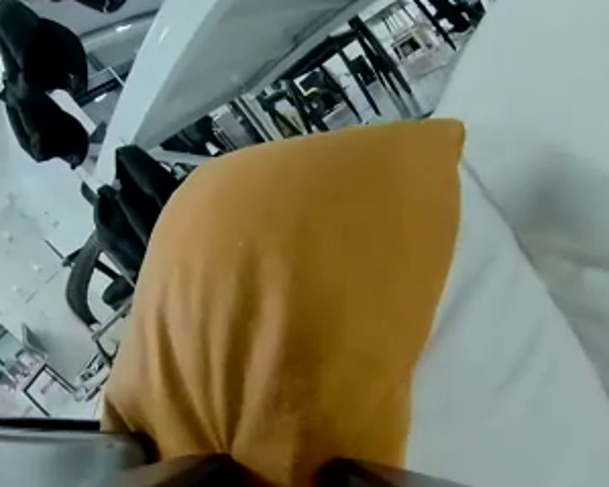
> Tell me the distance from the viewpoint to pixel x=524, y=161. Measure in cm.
approx. 18.9 cm
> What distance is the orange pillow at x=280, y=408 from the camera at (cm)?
approx. 8.2 cm
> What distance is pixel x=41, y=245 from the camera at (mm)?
approx. 2720 mm
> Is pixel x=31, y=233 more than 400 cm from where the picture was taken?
no
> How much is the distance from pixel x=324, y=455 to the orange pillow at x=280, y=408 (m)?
approx. 0.020 m
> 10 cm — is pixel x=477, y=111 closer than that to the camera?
no
